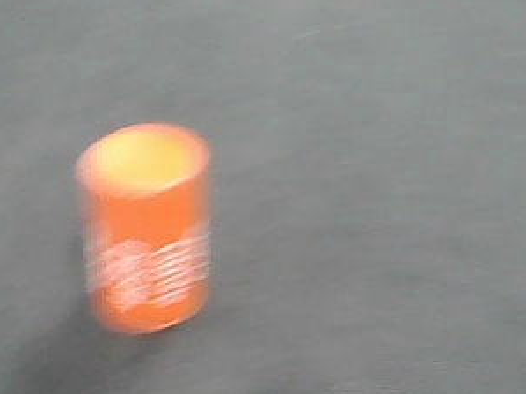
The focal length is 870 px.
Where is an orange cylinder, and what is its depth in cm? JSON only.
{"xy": [141, 176], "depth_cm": 33.9}
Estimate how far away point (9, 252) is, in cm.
41.5
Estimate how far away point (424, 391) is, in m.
0.359
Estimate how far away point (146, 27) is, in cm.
59.7
